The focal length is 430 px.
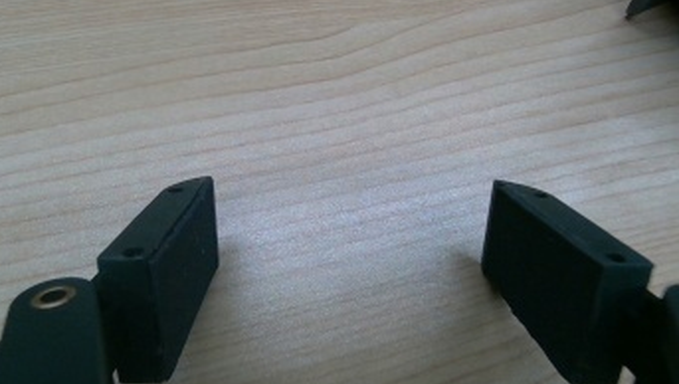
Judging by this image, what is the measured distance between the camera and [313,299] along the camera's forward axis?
0.344 ft

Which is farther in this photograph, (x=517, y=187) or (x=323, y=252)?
(x=323, y=252)

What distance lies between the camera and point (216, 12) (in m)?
0.149

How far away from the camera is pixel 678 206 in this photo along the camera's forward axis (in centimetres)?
12.5

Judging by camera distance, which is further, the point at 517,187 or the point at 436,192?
the point at 436,192

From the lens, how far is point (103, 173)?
116 millimetres

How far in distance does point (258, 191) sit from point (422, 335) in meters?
0.056

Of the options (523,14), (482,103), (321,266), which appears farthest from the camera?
(523,14)

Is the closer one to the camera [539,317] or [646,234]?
[539,317]

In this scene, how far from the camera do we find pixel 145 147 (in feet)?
0.397

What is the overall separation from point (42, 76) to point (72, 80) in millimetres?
10

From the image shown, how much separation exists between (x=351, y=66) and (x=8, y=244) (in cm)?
11.1

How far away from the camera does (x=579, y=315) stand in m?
0.068

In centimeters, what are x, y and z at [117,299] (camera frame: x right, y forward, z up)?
(-3.4, 6.4, -1.7)

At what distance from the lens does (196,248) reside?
0.082 metres

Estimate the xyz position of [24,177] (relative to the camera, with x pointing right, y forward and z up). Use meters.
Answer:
(-0.088, 0.114, 0.004)

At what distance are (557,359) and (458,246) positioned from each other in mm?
44

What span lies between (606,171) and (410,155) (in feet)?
0.186

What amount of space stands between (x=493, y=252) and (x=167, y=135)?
0.094m

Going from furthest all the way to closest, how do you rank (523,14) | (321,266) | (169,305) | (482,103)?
1. (523,14)
2. (482,103)
3. (321,266)
4. (169,305)

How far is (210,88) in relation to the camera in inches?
5.24

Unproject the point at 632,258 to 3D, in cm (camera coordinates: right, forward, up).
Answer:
(4.2, 6.4, -0.9)

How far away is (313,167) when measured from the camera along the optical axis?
12.2 cm
